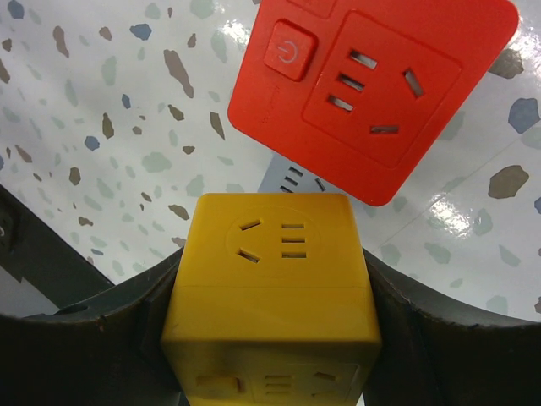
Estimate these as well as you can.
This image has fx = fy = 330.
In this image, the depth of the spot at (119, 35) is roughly 20.9 cm.
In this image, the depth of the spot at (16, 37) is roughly 24.3 cm.
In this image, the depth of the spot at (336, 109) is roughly 9.4 cm.
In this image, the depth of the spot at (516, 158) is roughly 15.6 cm.
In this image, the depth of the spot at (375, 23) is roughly 8.1 cm.
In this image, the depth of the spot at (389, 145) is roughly 9.3 cm.
